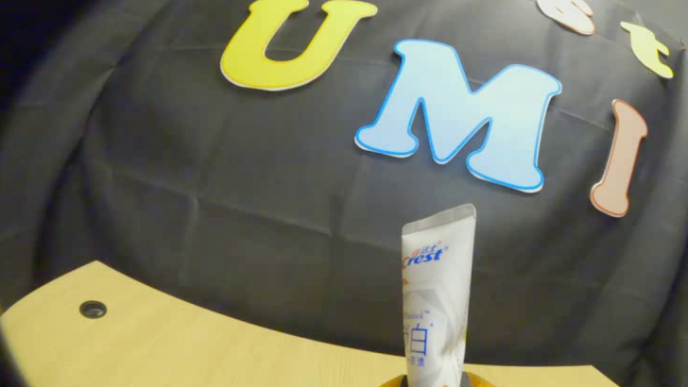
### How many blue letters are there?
There is one blue letter.

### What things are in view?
toothpaste tube, wooden table, black cloth, colourful cut-out letters

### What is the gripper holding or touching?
The gripper appears to be holding a white Crest tube.

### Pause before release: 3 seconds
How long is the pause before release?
The pause before release is 3 seconds.

### Tell me if the point at (315, 218) is nearer to the camera than 2000 millimetres.
Yes.

